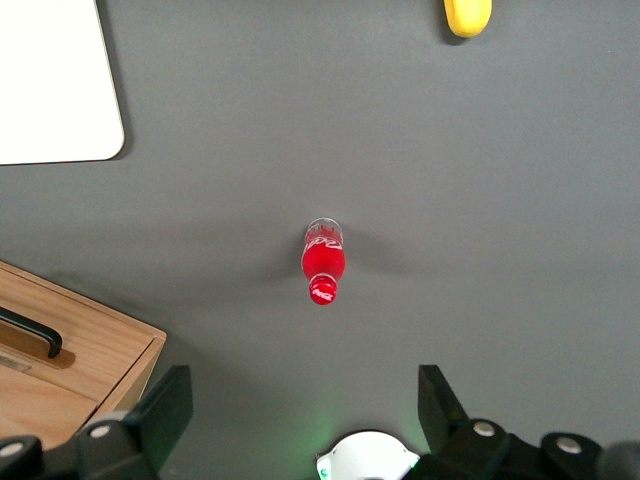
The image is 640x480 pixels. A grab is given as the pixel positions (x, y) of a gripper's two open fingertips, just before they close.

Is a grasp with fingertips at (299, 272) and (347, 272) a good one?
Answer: Yes

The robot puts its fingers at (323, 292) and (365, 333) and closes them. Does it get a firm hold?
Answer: No

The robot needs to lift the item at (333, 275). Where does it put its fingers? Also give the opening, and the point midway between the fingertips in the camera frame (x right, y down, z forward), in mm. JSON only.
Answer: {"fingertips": [[300, 273], [346, 272]], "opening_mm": 48, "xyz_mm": [-1, 34, 405]}

